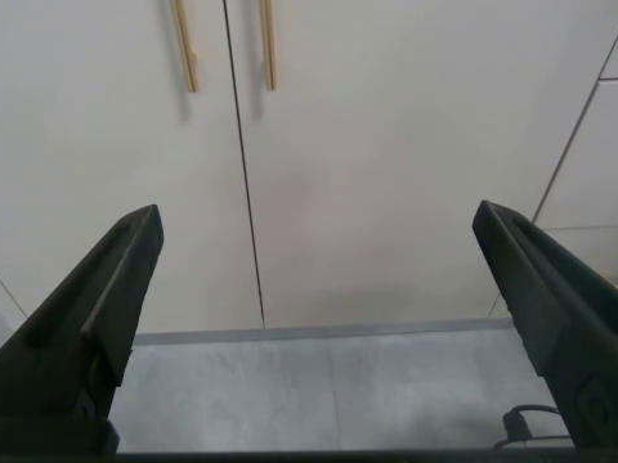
The camera sees the spot at pixel (312, 376) at a depth of 0.779 metres.
The camera sees the spot at pixel (283, 183) at a depth of 0.527 metres.
The camera sees the double cabinet doors at pixel (395, 153) at a depth of 0.511 metres.
The camera sees the spot at pixel (462, 237) at a depth of 0.614 metres.
The camera sees the spot at pixel (53, 107) at a depth of 0.439 metres.
The camera sees the spot at pixel (486, 35) at a depth of 0.428 metres.
Between the spot at pixel (220, 260) and the spot at pixel (137, 421), the one lying at greater depth is the spot at pixel (137, 421).
